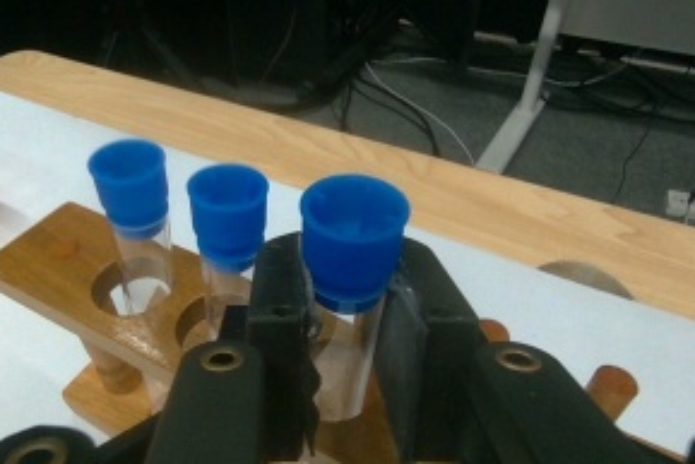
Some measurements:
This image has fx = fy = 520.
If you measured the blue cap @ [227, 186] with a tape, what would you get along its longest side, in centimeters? Approximately 2.2 centimeters
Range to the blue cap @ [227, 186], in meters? Approximately 0.109 meters
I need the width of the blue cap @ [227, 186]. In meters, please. Approximately 0.014 meters
